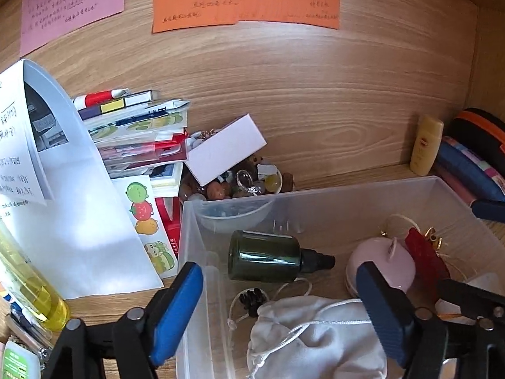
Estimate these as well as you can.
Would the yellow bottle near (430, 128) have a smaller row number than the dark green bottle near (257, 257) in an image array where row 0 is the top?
yes
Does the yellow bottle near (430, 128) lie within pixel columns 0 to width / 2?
no
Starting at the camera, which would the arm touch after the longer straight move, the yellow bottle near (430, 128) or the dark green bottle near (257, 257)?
the yellow bottle
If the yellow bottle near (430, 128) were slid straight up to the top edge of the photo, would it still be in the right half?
yes
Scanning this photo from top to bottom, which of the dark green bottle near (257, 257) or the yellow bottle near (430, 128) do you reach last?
the dark green bottle
